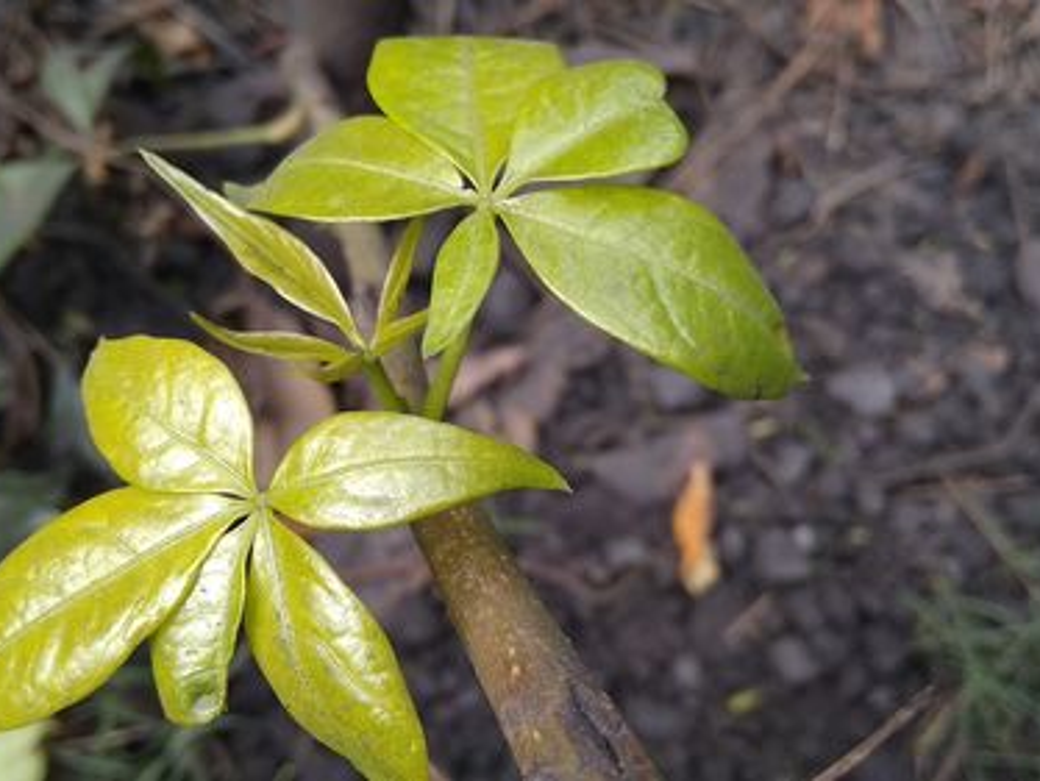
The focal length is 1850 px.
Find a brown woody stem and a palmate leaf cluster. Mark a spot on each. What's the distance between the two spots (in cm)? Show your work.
Brown woody stem: at (526, 660), depth ≈ 36.9 cm
Palmate leaf cluster: at (360, 465), depth ≈ 36.6 cm
Offset across the image ≈ 5.1 cm
Depth offset = 36.9 − 36.6 = 0.3 cm
Straight-line distance = √(offset across the image² + depth offset²) = √(5.1² + 0.3²) = 5.1 cm
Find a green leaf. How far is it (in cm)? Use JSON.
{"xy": [657, 282], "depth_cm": 38.0}
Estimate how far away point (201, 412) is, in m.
0.381
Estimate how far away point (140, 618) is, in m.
0.366
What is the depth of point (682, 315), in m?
0.377
